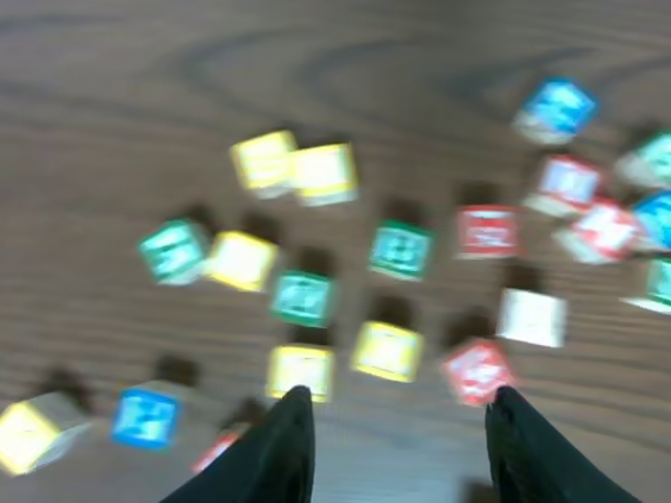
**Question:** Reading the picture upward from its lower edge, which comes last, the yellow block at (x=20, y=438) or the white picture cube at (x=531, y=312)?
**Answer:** the white picture cube

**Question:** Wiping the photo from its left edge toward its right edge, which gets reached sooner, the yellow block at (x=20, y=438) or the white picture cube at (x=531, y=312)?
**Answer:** the yellow block

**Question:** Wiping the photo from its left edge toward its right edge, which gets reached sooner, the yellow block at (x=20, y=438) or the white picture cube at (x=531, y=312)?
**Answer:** the yellow block

